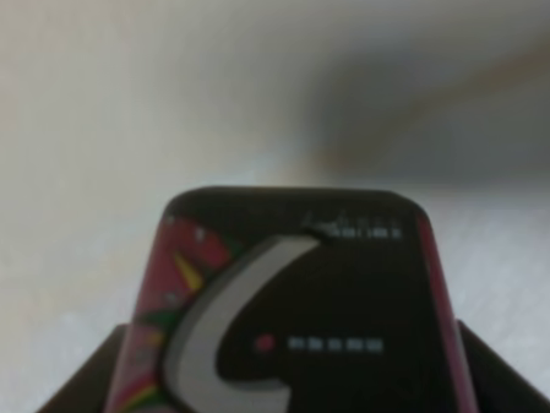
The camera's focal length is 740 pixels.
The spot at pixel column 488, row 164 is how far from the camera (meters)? The distance between the lens and the spot at pixel column 488, row 164 is 0.174 meters.
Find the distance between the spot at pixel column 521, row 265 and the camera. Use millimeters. The spot at pixel column 521, row 265 is at a depth of 187 millimeters.
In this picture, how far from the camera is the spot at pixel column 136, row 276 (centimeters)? In this image, the depth of the spot at pixel column 136, row 276 is roughly 19.6 centimeters.
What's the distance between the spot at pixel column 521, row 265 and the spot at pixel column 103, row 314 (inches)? The spot at pixel column 103, row 314 lies at a distance from the spot at pixel column 521, row 265 of about 4.3 inches.
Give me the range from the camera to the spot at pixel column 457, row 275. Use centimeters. In this image, the depth of the spot at pixel column 457, row 275 is roughly 19.0 centimeters.
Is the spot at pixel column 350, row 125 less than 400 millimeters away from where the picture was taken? Yep
